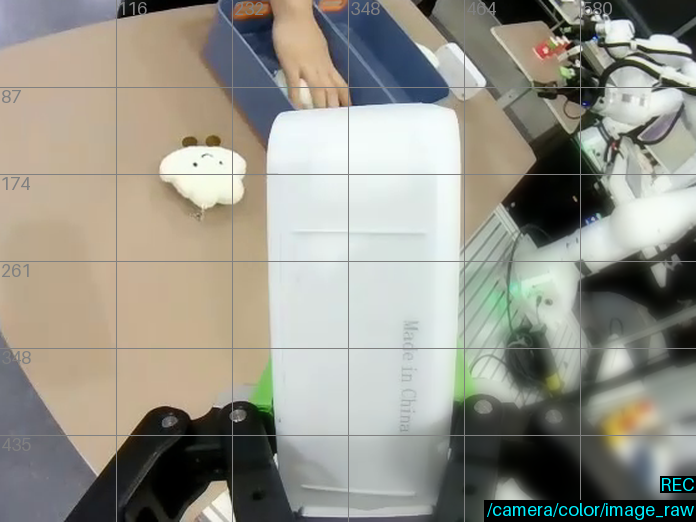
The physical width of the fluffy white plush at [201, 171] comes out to 9.4 cm.
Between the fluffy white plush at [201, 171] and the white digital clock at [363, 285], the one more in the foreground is the white digital clock.
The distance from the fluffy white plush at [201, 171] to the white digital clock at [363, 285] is 43.3 cm.
